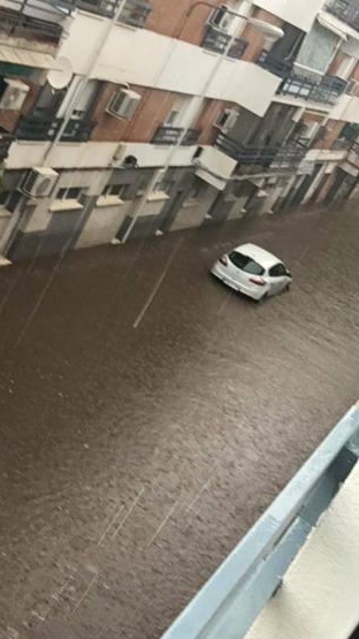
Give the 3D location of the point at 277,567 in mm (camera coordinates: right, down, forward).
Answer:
(280, 702, 2363)

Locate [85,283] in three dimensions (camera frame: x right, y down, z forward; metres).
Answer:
(-2.24, -0.86, 19.07)

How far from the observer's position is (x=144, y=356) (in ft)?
57.6

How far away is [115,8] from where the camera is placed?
1553cm

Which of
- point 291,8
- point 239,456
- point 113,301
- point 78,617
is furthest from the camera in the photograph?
point 291,8

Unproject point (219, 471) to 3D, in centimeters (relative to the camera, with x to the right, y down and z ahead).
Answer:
(72, 276, 1499)

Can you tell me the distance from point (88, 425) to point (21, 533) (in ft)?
10.6

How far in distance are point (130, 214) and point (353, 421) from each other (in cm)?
1909

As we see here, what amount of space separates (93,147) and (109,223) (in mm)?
3222

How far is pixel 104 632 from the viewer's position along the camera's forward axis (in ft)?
34.5

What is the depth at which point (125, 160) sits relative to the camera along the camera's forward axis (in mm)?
20074

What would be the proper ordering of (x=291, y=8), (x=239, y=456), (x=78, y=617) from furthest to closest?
(x=291, y=8) > (x=239, y=456) > (x=78, y=617)

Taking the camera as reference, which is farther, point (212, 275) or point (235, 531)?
point (212, 275)

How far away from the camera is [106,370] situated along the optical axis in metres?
16.2

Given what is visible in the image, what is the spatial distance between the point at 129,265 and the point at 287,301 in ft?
20.6

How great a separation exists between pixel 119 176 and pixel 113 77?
142 inches

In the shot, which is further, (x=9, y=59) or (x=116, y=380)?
(x=116, y=380)

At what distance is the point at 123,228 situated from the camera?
22243 millimetres

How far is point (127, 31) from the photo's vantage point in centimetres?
1662

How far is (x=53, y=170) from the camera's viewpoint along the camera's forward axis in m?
16.8

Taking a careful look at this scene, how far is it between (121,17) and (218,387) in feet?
27.0

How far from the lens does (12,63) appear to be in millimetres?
12891

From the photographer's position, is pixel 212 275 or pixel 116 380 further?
pixel 212 275
